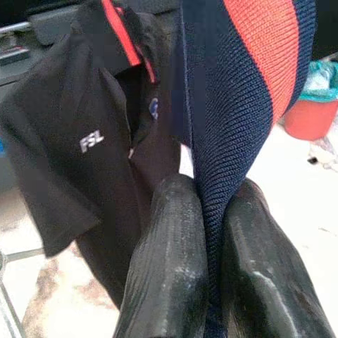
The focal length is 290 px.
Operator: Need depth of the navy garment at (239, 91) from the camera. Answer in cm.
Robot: Looks like 6.7 cm.
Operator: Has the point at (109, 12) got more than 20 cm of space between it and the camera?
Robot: Yep.
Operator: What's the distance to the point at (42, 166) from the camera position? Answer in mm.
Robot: It's 342 mm away.
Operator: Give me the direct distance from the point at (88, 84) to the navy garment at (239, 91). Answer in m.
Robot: Best guess: 0.325 m.
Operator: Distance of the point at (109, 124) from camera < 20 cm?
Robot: Nope.
